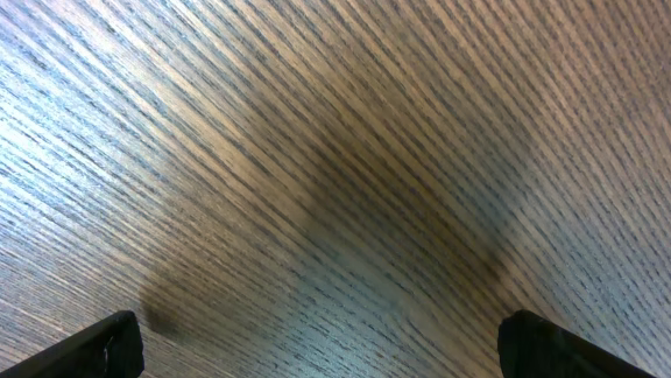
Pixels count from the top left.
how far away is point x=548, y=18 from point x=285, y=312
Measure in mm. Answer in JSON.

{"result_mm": 93}

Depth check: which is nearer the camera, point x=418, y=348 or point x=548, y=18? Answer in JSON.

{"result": "point x=548, y=18"}

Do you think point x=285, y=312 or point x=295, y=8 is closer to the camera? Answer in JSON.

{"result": "point x=295, y=8"}

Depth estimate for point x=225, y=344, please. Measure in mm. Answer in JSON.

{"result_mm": 104}

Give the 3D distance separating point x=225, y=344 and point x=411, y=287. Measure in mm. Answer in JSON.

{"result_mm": 54}

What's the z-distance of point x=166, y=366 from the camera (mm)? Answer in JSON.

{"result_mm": 106}

